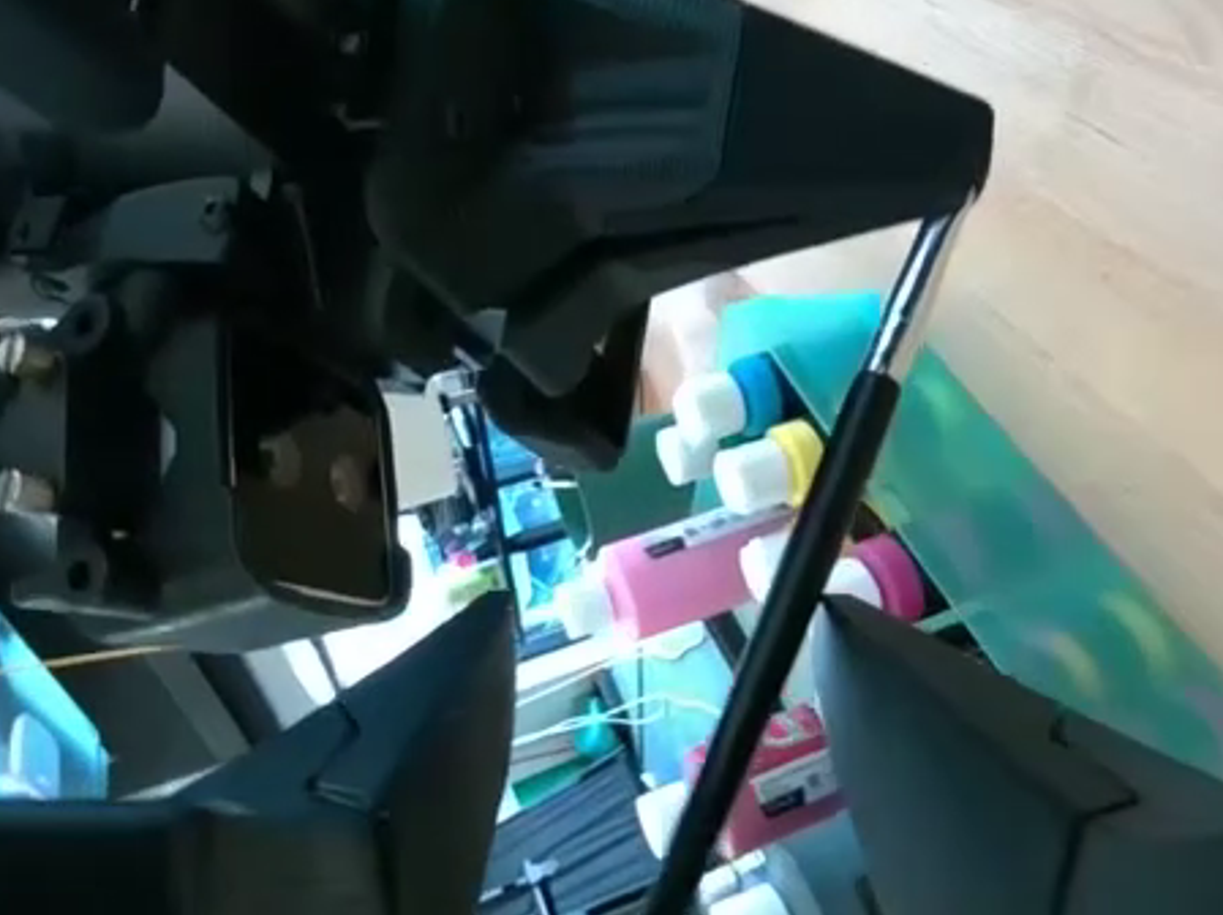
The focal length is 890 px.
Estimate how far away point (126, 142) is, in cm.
13.6
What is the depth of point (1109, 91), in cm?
25.2
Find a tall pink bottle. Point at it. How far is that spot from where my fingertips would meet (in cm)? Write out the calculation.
Where the fingertips would meet: at (664, 631), depth: about 11.0 cm
Tall pink bottle: at (663, 581), depth: about 41.7 cm
Ahead = object depth - fingertip depth = 41.7 - 11.0 = 30.7 cm
Right of the fingertips: about 2.8 cm
Down from the fingertips: about 3.0 cm
Distance = sqrt(ahead^2 + right^2 + down^2) = sqrt(30.7^2 + 2.8^2 + 3.0^2) = 31.0 cm
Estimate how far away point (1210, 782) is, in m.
0.062
